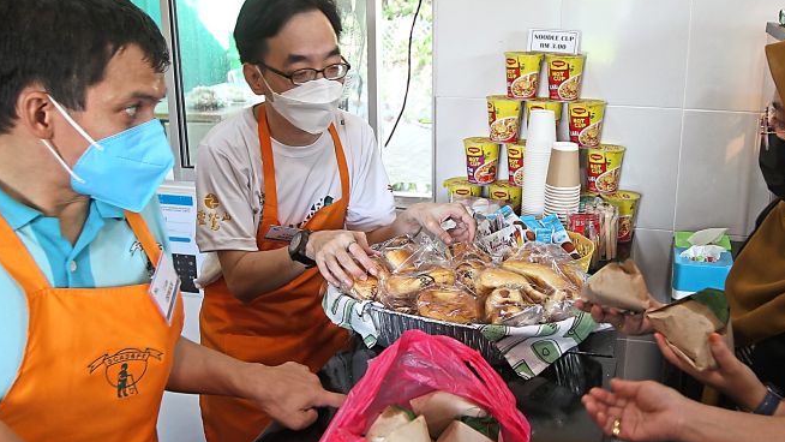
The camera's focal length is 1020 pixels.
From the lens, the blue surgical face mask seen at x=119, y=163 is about 44.4 inches away.
